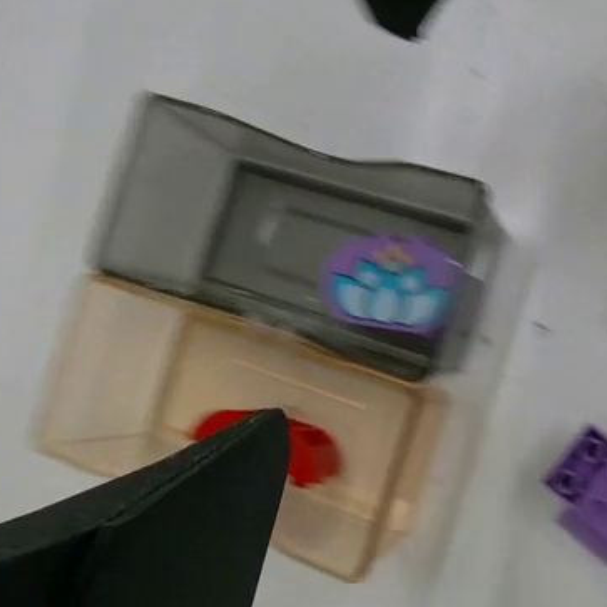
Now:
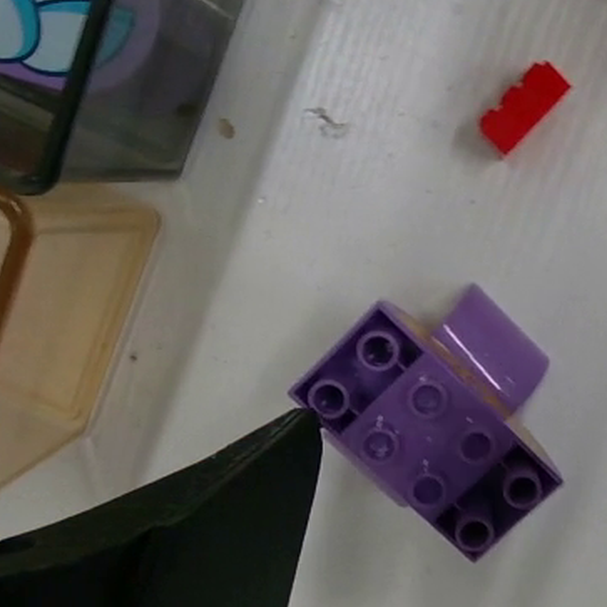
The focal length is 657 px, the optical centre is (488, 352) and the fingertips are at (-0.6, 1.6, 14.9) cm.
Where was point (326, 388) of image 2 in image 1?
[564, 476]
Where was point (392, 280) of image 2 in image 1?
[587, 414]
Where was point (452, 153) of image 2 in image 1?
out of view
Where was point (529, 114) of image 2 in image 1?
out of view
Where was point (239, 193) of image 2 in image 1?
[494, 376]
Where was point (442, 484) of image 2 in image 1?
out of view
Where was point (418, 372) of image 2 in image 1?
out of view
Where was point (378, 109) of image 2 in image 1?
[570, 317]
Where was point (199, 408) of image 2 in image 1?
[475, 511]
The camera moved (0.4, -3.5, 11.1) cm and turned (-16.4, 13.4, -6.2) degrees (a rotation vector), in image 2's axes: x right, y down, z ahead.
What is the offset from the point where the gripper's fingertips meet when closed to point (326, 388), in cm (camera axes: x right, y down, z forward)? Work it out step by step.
In image 1: (564, 476)
Lens distortion: small
Without the rotation = (564, 476) rotated by (16.4, -13.4, 6.2) degrees = (405, 285)
Shift in y = 285 - 388 = -103 px
Pixels from centre = 285 - 352 = -67 px
Depth = (focal length · move down - pixels from centre · move ahead) / shift = (657 · (-3.5) - (-67) · 11.1) / (-103) = (-2299.5 - (-743.7)) / (-103) = -1555.8 / (-103) = 15.1 cm
Right of the camera = (x - centre x) · depth / focal length = (326 - 488) · 15.1 / 657 = -3.7 cm
Down from the camera = (y - centre y) · depth / focal length = (388 - 352) · 15.1 / 657 = 0.8 cm
From the fingertips = (right, down, depth) - fingertips = (-3.7, 0.8, 15.1) - (-0.6, 1.6, 14.9) = (-3.1, -0.8, 0.2) cm
Is that point where the fingertips would close? maybe
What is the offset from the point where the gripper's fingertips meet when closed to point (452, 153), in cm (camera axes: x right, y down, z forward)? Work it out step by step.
In image 1: out of view, so can't triangulate
Estimated depth ≈ 17.8 cm
Right of the camera = (x - centre x) · depth / focal length = (452 - 488) · 17.8 / 657 = -1.0 cm
Down from the camera = (y - centre y) · depth / focal length = (153 - 352) · 17.8 / 657 = -5.4 cm
From the fingertips = (right, down, depth) - fingertips = (-1.0, -5.4, 17.8) - (-0.6, 1.6, 14.9) = (-0.4, -7.0, 2.9) cm
Is that point where the fingertips would close? no
